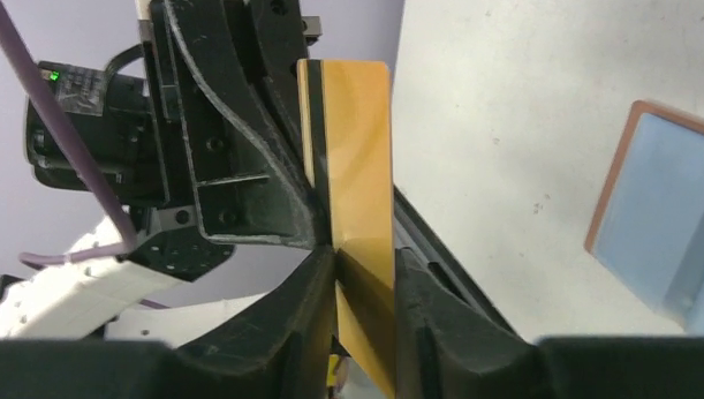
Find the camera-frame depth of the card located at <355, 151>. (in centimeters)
Roughly 13.2 centimeters
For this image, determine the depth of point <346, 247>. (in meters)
Roughly 0.135 meters
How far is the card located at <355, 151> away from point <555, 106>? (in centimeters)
Roughly 28.7 centimeters
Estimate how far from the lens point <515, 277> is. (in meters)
Roughly 0.421 meters
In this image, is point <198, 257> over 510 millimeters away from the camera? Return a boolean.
False
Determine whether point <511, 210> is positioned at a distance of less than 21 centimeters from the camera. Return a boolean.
False
